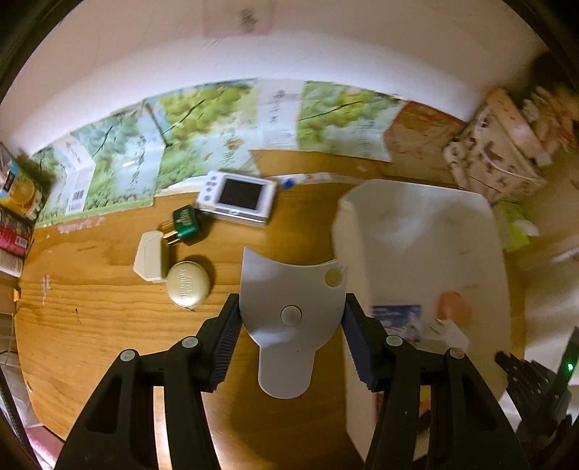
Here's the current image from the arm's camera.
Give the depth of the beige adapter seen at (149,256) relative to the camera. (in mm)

223 mm.

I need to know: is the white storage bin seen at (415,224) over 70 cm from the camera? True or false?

False.

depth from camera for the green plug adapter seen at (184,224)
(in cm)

It's roughly 23 cm from the lens.

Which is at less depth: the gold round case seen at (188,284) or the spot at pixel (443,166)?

It looks like the gold round case seen at (188,284) is nearer.

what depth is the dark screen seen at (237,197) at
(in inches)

10 in, roughly.

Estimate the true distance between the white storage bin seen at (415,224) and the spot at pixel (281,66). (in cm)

I'd say 29 cm.

